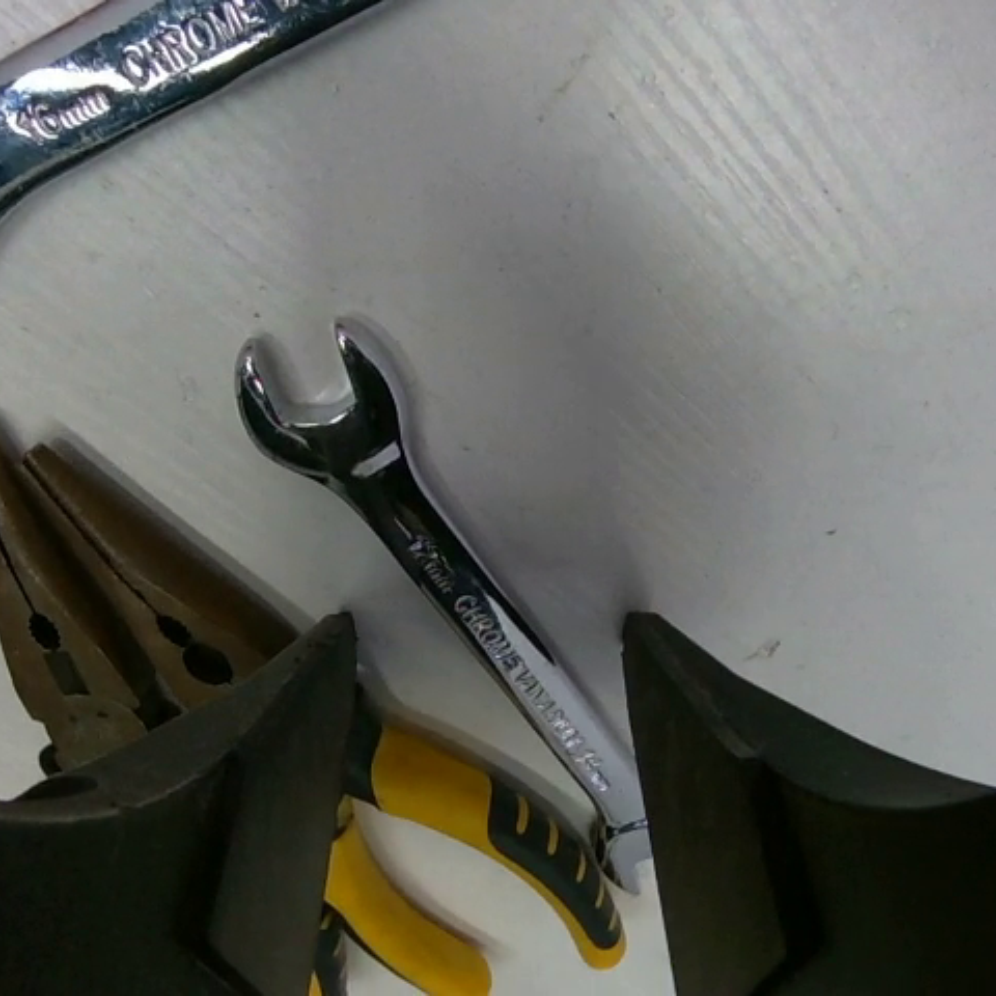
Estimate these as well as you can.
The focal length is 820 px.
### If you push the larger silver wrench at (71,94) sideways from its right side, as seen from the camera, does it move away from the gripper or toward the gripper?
Away from the gripper.

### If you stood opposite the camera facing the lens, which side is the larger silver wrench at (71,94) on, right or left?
Right.

